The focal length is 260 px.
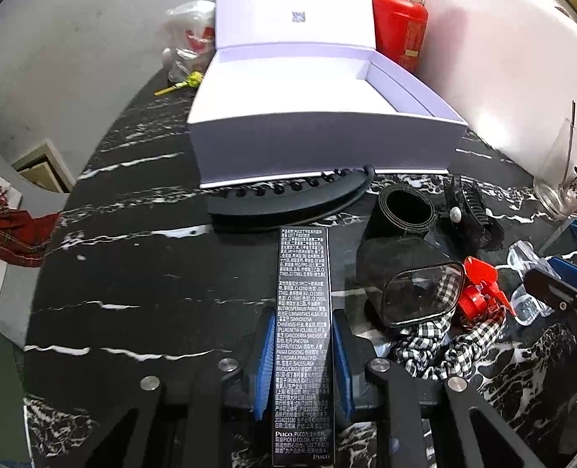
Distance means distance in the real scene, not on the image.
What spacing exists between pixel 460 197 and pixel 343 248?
0.332ft

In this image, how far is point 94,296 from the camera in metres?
0.138

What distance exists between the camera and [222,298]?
0.142 meters

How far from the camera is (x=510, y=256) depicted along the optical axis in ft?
0.517

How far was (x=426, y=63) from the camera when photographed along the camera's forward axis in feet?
1.010

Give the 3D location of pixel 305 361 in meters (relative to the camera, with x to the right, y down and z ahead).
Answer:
(0.007, 0.054, 0.100)

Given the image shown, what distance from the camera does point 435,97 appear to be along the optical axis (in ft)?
0.660

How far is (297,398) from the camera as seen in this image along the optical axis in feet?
0.298

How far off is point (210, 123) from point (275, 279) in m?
0.106

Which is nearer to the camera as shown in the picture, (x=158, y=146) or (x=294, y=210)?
(x=294, y=210)

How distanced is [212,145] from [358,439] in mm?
196

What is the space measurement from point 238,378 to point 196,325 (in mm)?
68

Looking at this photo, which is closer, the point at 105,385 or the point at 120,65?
the point at 105,385

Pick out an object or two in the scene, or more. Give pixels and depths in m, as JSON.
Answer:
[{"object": "black hair comb", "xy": [290, 200], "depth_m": 0.163}, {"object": "open white box", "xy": [328, 91], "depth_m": 0.297}, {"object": "slim black carton", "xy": [303, 343], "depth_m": 0.104}]

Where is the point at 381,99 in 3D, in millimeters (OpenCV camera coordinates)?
(121, -181, 294)

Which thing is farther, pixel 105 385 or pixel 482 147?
pixel 482 147

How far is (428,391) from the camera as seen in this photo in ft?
0.205

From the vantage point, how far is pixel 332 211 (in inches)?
6.89
